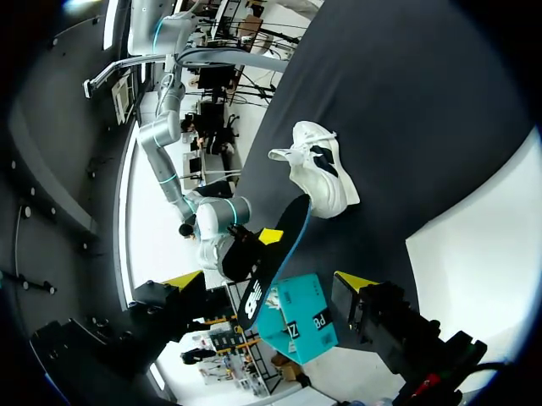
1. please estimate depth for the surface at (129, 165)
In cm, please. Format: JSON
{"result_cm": 292.8}
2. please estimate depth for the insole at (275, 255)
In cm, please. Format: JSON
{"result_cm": 27.1}
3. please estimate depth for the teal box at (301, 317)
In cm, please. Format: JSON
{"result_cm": 46.2}
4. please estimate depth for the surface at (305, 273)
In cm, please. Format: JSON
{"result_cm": 61.1}
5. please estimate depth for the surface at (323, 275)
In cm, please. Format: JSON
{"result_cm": 51.9}
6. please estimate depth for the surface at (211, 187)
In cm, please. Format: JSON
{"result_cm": 260.2}
